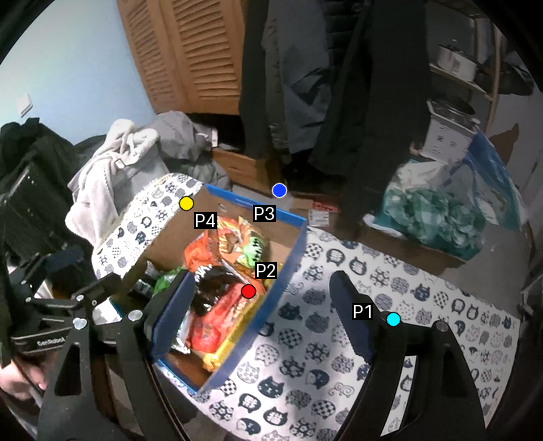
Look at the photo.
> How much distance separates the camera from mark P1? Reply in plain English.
I'd say 6.9 cm.
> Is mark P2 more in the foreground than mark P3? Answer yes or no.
yes
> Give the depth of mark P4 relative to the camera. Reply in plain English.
About 39.7 cm.
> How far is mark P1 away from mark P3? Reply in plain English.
roughly 96.3 cm
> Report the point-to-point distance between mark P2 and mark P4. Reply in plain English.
About 20.9 cm.
